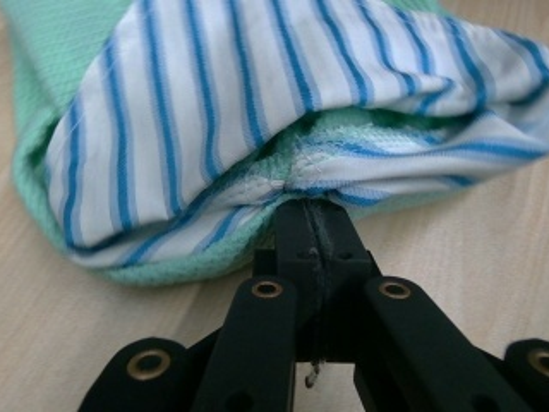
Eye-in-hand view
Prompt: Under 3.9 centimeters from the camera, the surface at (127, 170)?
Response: No

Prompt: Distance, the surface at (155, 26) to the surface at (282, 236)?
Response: 6.7 centimeters

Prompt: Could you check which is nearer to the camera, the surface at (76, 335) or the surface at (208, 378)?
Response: The surface at (208, 378)

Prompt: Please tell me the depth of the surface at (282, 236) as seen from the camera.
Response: 8.2 centimeters

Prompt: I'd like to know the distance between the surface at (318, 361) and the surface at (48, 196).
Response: 7.7 centimeters

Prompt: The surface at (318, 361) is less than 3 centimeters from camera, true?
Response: No

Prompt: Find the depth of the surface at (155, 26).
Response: 9.9 centimeters

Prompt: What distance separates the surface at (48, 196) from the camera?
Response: 9.3 centimeters

